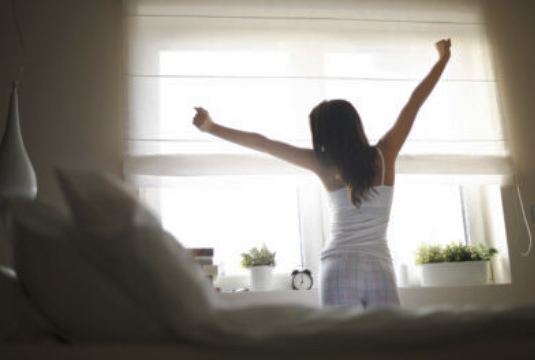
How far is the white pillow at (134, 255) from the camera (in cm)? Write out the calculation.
Edge pixels: (57, 169), (207, 332)
Actual span ≈ 28.0 cm
Span in the image = √((207 - 57)² + (332 - 169)²) = 222 px
Focal length ≈ 610 px
Distance from the camera = focal length × actual span / span in the image = 610 × 28.0 / 222 = 76.9 cm
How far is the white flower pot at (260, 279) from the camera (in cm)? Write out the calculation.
Edge pixels: (261, 265), (261, 290)
Actual span ≈ 11.6 cm
Span in the image = 290 - 265 = 25 px
Distance from the camera = focal length × actual span / span in the image = 610 × 11.6 / 25 = 283.0 cm
